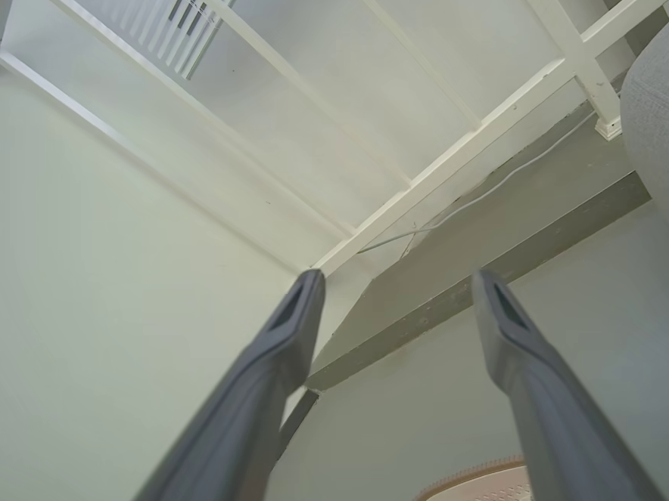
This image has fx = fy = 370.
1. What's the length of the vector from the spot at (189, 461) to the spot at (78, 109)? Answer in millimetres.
approx. 1021 millimetres
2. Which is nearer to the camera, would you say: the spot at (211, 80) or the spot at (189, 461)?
the spot at (189, 461)
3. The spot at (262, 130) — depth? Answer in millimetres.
approx. 1018 millimetres
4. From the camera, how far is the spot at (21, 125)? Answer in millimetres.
approx. 852 millimetres
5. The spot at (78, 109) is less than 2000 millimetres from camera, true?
yes
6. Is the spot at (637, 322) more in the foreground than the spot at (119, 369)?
yes
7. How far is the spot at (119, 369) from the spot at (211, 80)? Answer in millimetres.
approx. 737 millimetres
